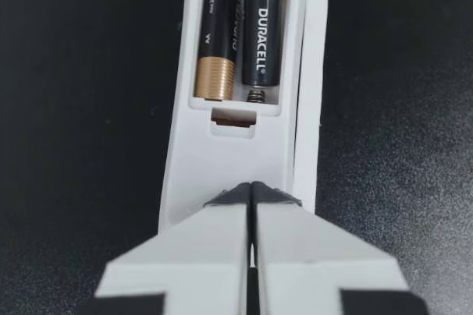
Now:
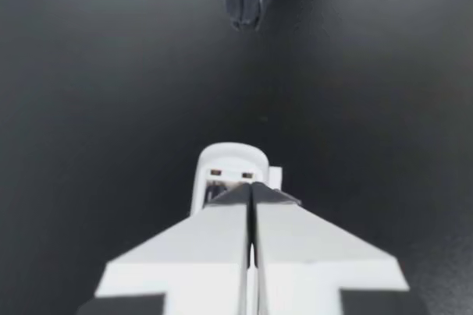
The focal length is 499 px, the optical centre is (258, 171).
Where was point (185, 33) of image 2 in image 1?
out of view
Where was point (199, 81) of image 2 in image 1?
out of view
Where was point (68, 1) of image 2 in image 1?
out of view
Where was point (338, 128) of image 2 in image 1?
out of view
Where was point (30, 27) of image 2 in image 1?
out of view
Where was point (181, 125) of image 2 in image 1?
out of view
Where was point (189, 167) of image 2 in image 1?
out of view
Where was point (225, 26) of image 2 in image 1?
out of view
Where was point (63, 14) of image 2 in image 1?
out of view
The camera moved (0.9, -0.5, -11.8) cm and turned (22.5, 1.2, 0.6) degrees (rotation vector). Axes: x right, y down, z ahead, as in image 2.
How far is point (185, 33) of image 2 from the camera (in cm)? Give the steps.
Same point in image 1: out of view, so can't triangulate
Depth ≈ 40.3 cm
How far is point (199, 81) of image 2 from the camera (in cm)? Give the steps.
Same point in image 1: out of view, so can't triangulate
Depth ≈ 38.2 cm
